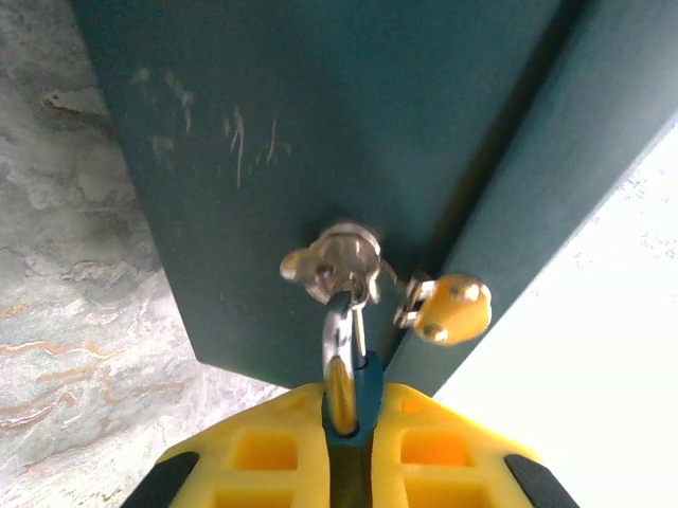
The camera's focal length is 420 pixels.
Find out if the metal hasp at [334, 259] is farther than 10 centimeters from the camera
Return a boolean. False
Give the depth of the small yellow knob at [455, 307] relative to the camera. ~8.3 centimeters
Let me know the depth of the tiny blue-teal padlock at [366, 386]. ~7.8 centimeters
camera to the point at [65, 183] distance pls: ~9.1 centimeters
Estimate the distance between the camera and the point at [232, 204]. ~9.1 centimeters
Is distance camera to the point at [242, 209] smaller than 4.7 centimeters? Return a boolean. False
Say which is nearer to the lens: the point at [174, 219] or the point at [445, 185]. The point at [445, 185]
